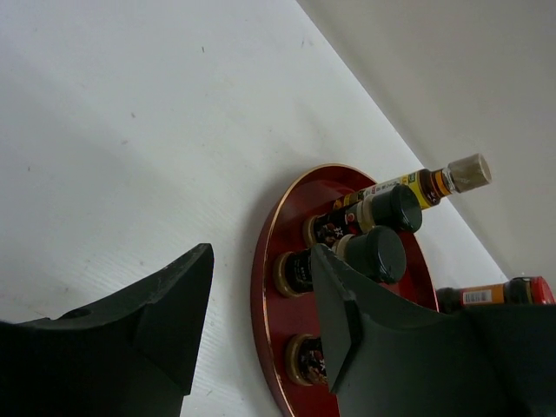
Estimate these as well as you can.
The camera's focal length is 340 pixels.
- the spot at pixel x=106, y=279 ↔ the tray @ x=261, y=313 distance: 11 centimeters
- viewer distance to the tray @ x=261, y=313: 25 centimeters
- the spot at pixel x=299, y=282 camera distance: 28 centimeters
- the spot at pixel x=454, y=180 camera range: 29 centimeters
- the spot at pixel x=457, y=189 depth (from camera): 29 centimeters
